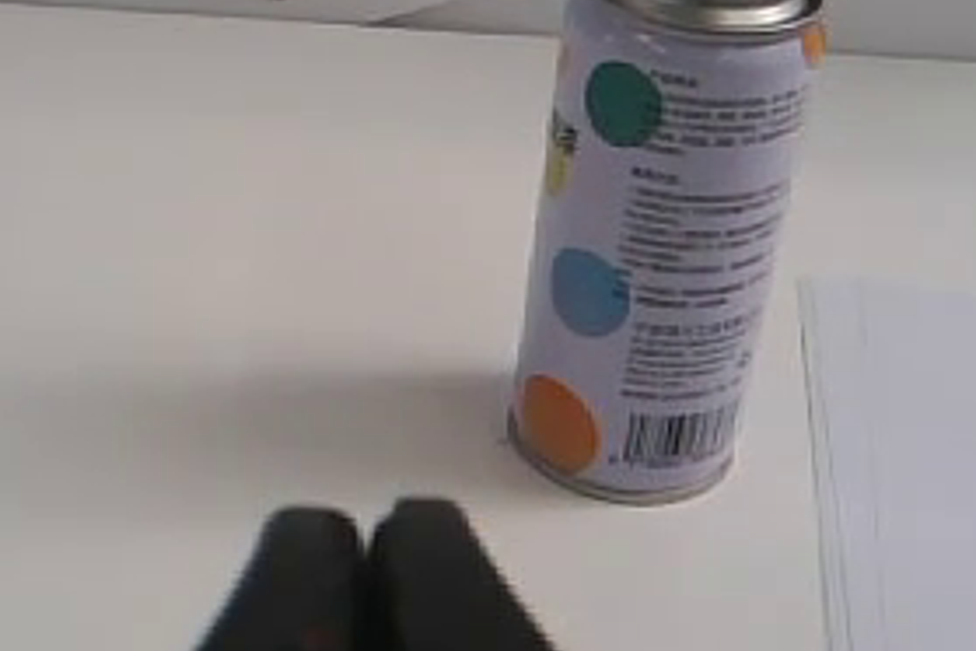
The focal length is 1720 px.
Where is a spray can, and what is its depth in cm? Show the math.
Position in the image: (666, 246)
Endpoints: (547, 148), (789, 183)
Size in the image = √((789 - 547)² + (183 - 148)²) = 245 px
Actual size ≈ 5.7 cm
Depth = focal length × actual size / size in the image = 1720 × 5.7 / 245 = 40.0 cm
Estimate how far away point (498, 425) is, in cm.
46.3
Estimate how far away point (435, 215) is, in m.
0.56
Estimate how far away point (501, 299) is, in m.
0.52
